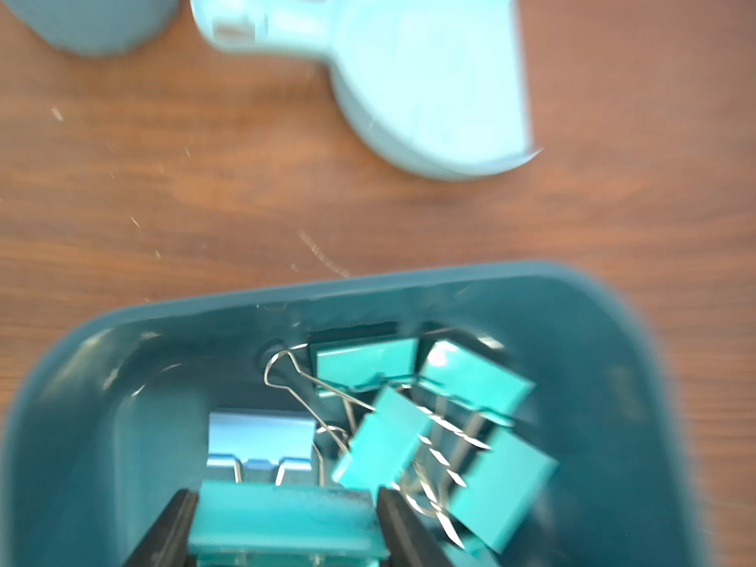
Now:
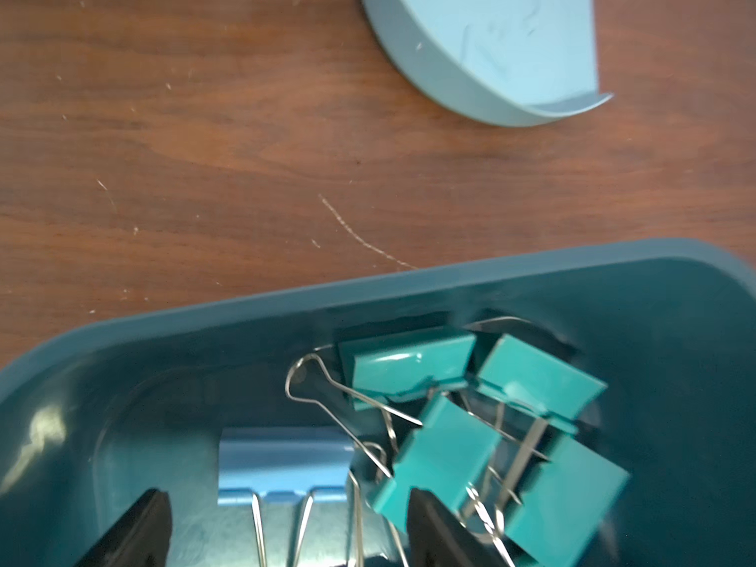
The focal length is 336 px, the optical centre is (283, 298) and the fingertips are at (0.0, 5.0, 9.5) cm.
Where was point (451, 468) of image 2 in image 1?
[397, 449]
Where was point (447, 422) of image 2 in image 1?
[390, 407]
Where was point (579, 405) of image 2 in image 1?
[508, 401]
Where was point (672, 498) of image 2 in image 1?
[591, 482]
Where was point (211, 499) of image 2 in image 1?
[202, 462]
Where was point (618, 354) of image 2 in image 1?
[545, 360]
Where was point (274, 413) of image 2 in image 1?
[254, 397]
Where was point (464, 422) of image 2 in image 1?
[405, 407]
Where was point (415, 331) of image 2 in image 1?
[371, 337]
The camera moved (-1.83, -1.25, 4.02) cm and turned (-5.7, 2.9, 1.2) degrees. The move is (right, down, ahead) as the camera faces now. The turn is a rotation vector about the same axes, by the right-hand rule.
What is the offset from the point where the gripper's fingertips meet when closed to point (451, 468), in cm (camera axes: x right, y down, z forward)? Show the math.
Same point in image 1: (397, 449)
Lens distortion: small
Without the rotation = (397, 449) rotated by (5.7, -2.9, -1.2) degrees = (377, 406)
Parallax in x = 377 - 451 = -74 px
Pixels from centre = 377 - 283 = 94 px
Depth = (focal length * move right - pixels from centre * move ahead) / parallax = (336 * (-1.83) - 94 * 4.02) / (-74) = (-614.88 - 377.88) / (-74) = -992.76 / (-74) = 13.4 cm
Right of the camera ~ 6.7 cm
Down from the camera ~ 6.3 cm
From the fingertips = (right, down, depth) - fingertips = (6.7, 6.3, 13.4) - (0.0, 5.0, 9.5) = (6.7, 1.3, 3.9) cm
Between the fingers? no
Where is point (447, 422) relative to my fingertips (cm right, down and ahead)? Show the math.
Same point in image 1: (390, 407)
Lens distortion: small
Without the rotation = (390, 407) rotated by (5.7, -2.9, -1.2) degrees = (371, 368)
Parallax in x = 371 - 447 = -76 px
Pixels from centre = 371 - 283 = 88 px
Depth = (focal length * move right - pixels from centre * move ahead) / parallax = (336 * (-1.83) - 88 * 4.02) / (-76) = (-614.88 - 353.76) / (-76) = -968.64 / (-76) = 12.7 cm
Right of the camera ~ 6.2 cm
Down from the camera ~ 4.4 cm
From the fingertips = (right, down, depth) - fingertips = (6.2, 4.4, 12.7) - (0.0, 5.0, 9.5) = (6.2, -0.6, 3.2) cm
Between the fingers? no
